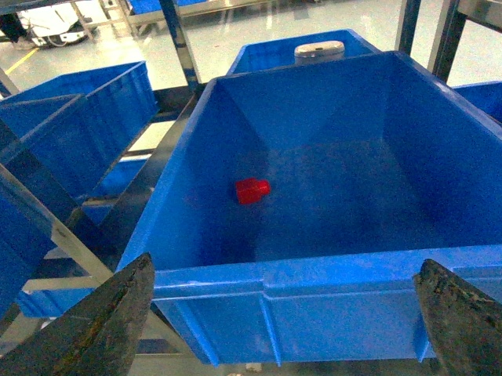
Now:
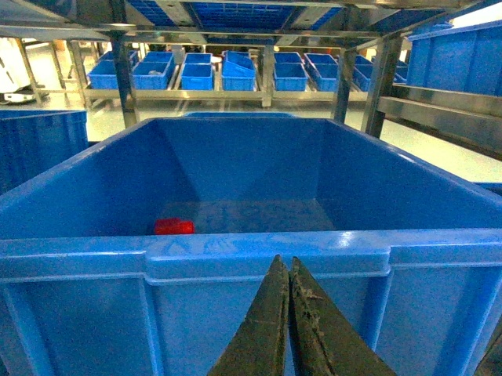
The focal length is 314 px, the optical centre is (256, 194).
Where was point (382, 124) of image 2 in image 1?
[463, 27]
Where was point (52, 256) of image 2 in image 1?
[200, 284]
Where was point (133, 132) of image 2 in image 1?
[205, 108]
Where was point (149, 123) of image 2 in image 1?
[215, 86]
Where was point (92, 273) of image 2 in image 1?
[227, 292]
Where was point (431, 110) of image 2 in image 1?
out of view
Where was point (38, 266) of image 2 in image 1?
[191, 290]
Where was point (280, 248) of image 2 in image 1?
[362, 274]
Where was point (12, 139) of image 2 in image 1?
[97, 112]
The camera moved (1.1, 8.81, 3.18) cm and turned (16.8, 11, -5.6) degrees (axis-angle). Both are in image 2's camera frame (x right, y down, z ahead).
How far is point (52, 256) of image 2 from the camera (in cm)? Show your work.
Same point in image 1: (200, 284)
Lens distortion: small
Corrected for the turn = (200, 284) rotated by (-16.8, -11, 5.6) degrees = (105, 396)
Disparity in y = 396 - 256 = 140 px
Pixels from centre = 396 - 194 = 202 px
Depth = (focal length · move down - pixels from centre · move ahead) / disparity = (314 · 8.81 - 202 · 3.18) / 140 = (2766.34 - 642.36) / 140 = 2123.98 / 140 = 15.2 cm
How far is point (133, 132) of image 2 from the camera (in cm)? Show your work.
Same point in image 1: (205, 108)
Lens distortion: small
Corrected for the turn = (205, 108) rotated by (-16.8, -11, 5.6) degrees = (148, 193)
Disparity in y = 193 - 132 = 61 px
Pixels from centre = 193 - 194 = -1 px
Depth = (focal length · move down - pixels from centre · move ahead) / disparity = (314 · 8.81 - (-1) · 3.18) / 61 = (2766.34 - (-3.18)) / 61 = 2769.52 / 61 = 45.4 cm
